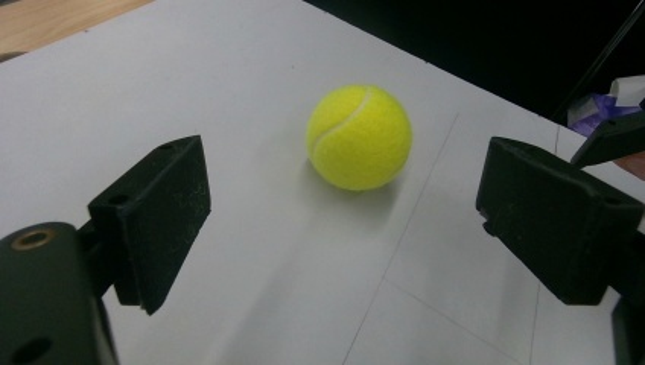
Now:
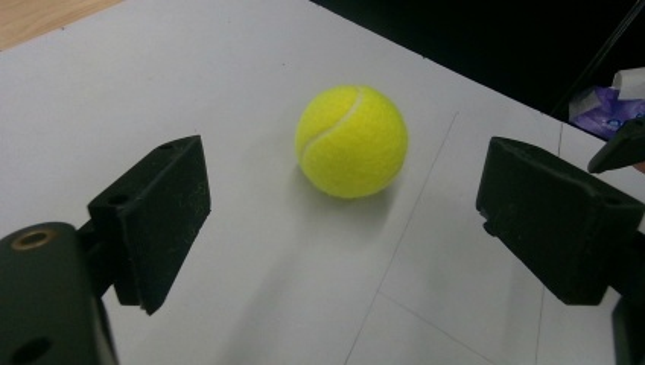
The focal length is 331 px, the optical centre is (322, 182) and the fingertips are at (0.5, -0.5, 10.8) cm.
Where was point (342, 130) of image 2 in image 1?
[352, 125]
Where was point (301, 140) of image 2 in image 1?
[313, 135]
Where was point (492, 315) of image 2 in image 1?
[490, 302]
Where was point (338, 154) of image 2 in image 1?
[347, 147]
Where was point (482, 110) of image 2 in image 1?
[482, 112]
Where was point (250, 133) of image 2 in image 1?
[261, 130]
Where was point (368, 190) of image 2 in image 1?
[375, 183]
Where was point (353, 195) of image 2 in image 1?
[360, 187]
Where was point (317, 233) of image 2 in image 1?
[325, 224]
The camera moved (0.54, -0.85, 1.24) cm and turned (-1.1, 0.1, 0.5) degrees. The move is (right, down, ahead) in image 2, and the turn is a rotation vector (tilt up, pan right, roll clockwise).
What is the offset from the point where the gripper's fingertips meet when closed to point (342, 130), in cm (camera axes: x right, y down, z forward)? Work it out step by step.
Match in image 1: (352, 125)
Lens distortion: small
Corrected for the turn = (352, 125) rotated by (1.1, -0.1, -0.5) degrees = (351, 118)
Parallax in y = 118 - 130 = -12 px
Pixels from centre = 118 - 182 = -64 px
Depth = (focal length * move down - pixels from centre * move ahead) / parallax = (331 * (-0.85) - (-64) * 1.24) / (-12) = (-281.35 - (-79.36)) / (-12) = -201.99 / (-12) = 16.8 cm
Right of the camera = (x - centre x) * depth / focal length = (342 - 322) * 16.8 / 331 = 1.0 cm
Down from the camera = (y - centre y) * depth / focal length = (130 - 182) * 16.8 / 331 = -2.6 cm
Offset = (right, down, depth) - fingertips = (1.0, -2.6, 16.8) - (0.5, -0.5, 10.8) = (0.5, -2.1, 6.0) cm
Would the fingertips close on that exact spot? no
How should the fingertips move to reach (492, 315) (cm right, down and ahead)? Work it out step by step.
Match in image 1: (490, 302)
Lens distortion: small
Corrected for the turn = (490, 302) rotated by (1.1, -0.1, -0.5) degrees = (489, 293)
Parallax in y = 293 - 315 = -22 px
Pixels from centre = 293 - 182 = 111 px
Depth = (focal length * move down - pixels from centre * move ahead) / parallax = (331 * (-0.85) - 111 * 1.24) / (-22) = (-281.35 - 137.64) / (-22) = -418.99 / (-22) = 19.0 cm
Right of the camera = (x - centre x) * depth / focal length = (492 - 322) * 19.0 / 331 = 9.8 cm
Down from the camera = (y - centre y) * depth / focal length = (315 - 182) * 19.0 / 331 = 7.6 cm
Offset = (right, down, depth) - fingertips = (9.8, 7.6, 19.0) - (0.5, -0.5, 10.8) = (9.3, 8.1, 8.2) cm
Would the fingertips close on that exact spot? no
